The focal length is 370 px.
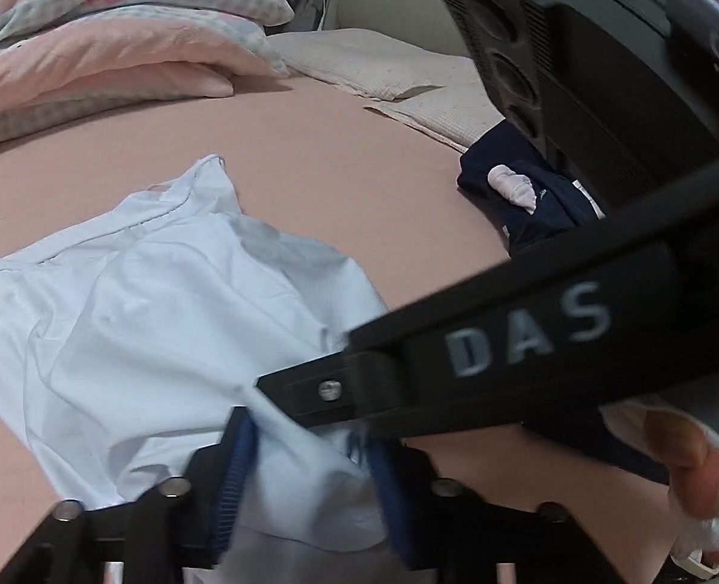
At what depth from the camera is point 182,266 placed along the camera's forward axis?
5.40 inches

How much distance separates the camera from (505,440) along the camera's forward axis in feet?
0.60

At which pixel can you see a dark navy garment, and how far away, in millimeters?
[524,199], 309 millimeters

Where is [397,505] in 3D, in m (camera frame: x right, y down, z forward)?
(0.010, 0.047, 0.072)

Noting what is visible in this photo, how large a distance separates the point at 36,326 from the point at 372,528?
22.0 centimetres

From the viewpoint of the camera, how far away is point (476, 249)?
12.35 inches

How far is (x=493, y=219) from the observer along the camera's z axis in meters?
0.36

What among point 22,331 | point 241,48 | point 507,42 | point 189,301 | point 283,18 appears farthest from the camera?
point 283,18

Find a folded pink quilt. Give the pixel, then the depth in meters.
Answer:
(44,60), 0.313 meters

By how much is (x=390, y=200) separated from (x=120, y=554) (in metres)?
0.34

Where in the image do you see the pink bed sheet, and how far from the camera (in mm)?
[343, 161], 397 mm

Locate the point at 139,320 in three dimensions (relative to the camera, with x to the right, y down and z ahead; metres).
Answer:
(-0.086, 0.010, 0.126)

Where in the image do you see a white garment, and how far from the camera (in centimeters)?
(123, 319), 12.6 centimeters

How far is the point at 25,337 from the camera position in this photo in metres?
0.16

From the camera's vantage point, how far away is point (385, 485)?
0.08 meters

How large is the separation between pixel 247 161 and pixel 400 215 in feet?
0.58

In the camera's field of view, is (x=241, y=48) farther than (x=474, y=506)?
Yes

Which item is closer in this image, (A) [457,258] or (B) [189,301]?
(B) [189,301]

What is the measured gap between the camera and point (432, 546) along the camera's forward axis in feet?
0.20

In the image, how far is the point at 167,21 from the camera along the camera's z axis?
0.40 m

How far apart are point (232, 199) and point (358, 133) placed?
279mm
